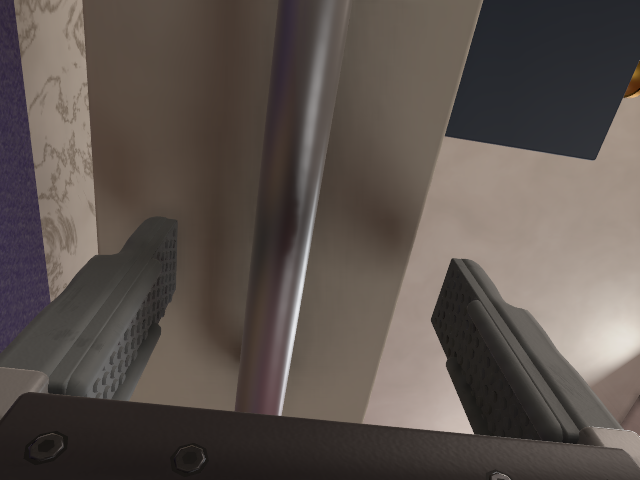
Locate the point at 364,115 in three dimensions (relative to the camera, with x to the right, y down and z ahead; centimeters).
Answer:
(1.6, -4.5, 15.5)

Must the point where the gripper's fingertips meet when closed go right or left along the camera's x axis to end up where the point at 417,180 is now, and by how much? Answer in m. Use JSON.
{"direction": "right", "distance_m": 0.041}

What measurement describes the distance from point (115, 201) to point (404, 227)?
0.115m

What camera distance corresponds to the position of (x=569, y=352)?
8.080ft

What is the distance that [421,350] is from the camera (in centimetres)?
243.3

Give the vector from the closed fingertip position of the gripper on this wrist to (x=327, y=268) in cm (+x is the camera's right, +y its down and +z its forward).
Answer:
(0.6, 0.0, 2.9)

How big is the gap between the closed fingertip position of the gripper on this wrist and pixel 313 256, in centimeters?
2.7

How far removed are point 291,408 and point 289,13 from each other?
181 mm

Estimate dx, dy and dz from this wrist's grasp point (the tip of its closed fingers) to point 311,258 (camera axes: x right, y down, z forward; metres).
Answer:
(-0.001, -0.004, 0.027)

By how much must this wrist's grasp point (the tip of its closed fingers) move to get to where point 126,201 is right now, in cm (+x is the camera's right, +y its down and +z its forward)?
(-7.3, -2.7, 1.4)

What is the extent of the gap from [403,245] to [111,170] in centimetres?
11.9

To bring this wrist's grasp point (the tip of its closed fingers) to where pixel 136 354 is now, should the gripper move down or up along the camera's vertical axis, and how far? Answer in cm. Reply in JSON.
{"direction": "down", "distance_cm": 1.9}

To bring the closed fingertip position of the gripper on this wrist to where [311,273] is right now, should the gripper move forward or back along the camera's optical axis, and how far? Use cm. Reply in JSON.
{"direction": "forward", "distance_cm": 3.0}

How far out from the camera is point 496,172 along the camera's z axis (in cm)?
199.4

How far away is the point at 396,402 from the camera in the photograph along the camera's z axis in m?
2.599

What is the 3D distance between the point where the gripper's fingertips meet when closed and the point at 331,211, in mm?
30

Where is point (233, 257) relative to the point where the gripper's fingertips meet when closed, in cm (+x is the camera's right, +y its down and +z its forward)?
(-3.4, -0.5, 2.6)

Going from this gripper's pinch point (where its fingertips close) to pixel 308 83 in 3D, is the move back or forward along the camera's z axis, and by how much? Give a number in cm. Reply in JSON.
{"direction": "back", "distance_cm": 4.9}

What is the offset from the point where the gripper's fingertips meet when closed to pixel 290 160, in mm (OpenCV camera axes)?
(-5, -33, -41)

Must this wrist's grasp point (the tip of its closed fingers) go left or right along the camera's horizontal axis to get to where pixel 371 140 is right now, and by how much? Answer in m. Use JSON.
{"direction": "right", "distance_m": 0.022}
